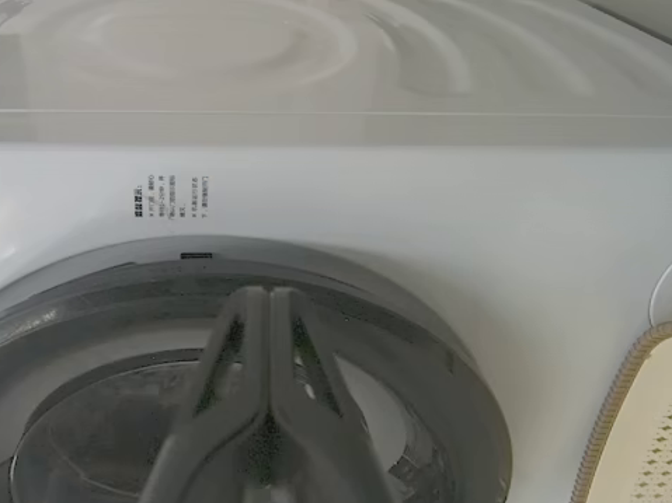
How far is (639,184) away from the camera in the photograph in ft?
1.517

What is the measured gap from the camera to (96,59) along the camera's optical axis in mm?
467

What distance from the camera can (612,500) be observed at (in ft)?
1.956

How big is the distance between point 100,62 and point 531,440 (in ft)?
1.507

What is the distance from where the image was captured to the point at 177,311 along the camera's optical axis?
40.2 centimetres

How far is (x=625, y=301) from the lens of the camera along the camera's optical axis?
0.527 m

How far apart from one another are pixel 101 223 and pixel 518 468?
1.366 feet

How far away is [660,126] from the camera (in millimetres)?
476

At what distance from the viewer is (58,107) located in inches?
16.08

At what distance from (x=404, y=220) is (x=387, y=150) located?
0.055 meters

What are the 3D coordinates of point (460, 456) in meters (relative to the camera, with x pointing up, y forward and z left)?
(-0.151, 0.540, -0.090)

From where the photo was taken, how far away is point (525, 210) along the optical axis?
1.511 feet

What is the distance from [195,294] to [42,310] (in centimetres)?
8.9

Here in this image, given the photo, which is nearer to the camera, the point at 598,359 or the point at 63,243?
the point at 63,243

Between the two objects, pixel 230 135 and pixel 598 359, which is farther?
pixel 598 359

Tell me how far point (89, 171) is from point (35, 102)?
0.225ft

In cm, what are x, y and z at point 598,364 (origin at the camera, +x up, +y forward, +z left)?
(-8.6, 56.6, -19.8)

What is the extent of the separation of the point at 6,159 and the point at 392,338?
0.830 ft

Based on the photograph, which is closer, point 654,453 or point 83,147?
point 83,147

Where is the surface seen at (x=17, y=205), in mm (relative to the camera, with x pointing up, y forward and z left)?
(27, 392, 191)

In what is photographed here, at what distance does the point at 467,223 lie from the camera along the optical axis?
0.459m
